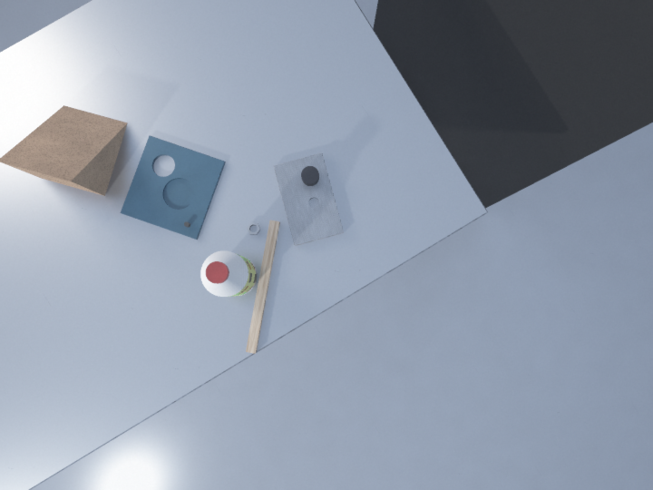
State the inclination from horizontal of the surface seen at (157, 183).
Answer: Around 0°
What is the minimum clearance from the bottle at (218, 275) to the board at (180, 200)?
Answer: Around 5.6 cm
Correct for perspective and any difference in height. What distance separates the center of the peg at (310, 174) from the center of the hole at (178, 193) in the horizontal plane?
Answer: Around 21.9 cm
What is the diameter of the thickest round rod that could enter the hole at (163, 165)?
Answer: Around 3.8 cm
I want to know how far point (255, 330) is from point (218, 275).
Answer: Around 18.8 cm
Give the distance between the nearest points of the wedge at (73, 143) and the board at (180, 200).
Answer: Around 3.7 cm
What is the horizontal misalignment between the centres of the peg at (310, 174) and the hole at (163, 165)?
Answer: Around 24.5 cm
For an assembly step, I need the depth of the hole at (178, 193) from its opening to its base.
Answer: Around 0.5 cm
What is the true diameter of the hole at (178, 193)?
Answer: Around 5.3 cm
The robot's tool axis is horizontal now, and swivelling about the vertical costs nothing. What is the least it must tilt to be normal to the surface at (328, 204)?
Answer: Around 90°
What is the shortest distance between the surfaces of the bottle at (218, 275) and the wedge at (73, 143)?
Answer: Around 22.5 cm
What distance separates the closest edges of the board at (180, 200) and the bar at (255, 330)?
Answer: Around 10.4 cm
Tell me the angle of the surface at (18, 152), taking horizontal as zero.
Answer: Around 45°
